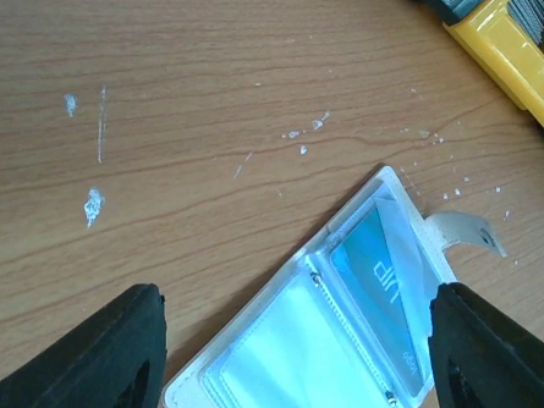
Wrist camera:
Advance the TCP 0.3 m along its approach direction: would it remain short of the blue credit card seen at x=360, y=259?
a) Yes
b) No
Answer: b)
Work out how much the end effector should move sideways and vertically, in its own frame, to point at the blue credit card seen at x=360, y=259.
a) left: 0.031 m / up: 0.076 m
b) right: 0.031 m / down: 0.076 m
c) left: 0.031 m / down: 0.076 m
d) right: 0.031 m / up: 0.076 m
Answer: b)
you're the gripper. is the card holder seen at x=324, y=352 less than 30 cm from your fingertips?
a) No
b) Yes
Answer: b)
